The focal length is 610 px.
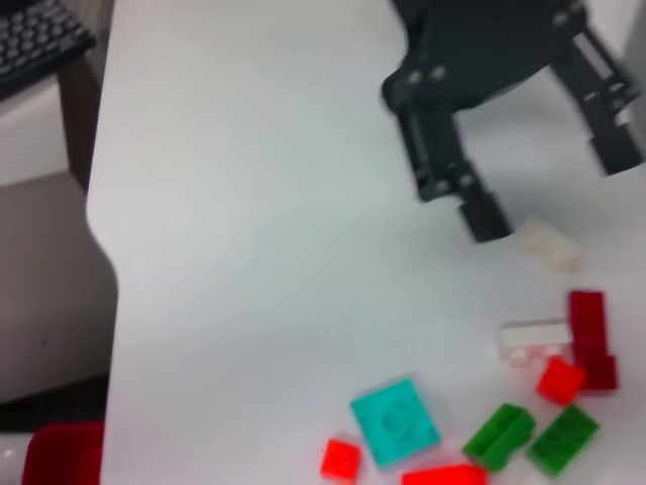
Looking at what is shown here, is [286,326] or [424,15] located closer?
[424,15]

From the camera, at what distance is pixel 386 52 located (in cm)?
40.2

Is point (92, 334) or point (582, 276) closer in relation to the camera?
point (582, 276)

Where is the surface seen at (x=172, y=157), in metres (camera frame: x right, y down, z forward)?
(-0.094, -0.053, 0.366)

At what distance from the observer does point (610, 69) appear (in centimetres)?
26.1

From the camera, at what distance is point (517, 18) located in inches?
9.57

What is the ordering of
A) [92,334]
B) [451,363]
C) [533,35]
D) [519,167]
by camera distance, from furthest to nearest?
[92,334], [519,167], [451,363], [533,35]

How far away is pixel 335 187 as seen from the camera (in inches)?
13.68

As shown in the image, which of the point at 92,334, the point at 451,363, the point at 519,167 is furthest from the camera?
the point at 92,334

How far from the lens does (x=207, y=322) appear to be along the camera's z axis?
309mm

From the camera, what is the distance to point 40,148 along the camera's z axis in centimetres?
63.5

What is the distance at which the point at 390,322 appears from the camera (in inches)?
11.92

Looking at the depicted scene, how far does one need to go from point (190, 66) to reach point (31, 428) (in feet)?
2.726

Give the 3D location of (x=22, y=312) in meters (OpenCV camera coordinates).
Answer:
(-0.406, 0.088, 0.819)

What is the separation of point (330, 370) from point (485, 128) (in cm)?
17.3

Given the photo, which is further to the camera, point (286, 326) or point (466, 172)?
point (286, 326)

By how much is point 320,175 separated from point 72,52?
0.471 m

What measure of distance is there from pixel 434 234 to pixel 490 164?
0.191 ft

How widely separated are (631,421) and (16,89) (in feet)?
2.194

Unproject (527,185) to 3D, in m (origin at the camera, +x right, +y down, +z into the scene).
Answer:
(0.110, -0.034, 0.341)

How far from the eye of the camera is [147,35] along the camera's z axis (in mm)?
423

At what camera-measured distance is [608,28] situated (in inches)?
15.75

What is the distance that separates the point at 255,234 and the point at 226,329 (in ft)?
0.186
